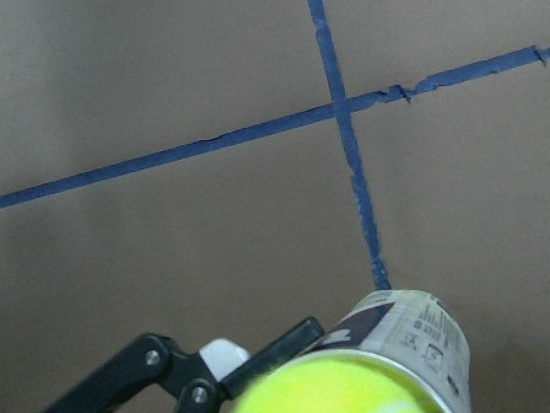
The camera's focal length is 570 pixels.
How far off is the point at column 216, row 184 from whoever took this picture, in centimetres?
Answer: Approx. 41.4 centimetres
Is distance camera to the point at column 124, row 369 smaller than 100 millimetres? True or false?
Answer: False
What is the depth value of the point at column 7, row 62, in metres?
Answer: Approx. 0.466 metres
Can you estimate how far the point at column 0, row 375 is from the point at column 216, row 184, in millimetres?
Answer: Approx. 244 millimetres
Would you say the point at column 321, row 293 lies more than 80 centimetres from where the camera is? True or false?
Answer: False
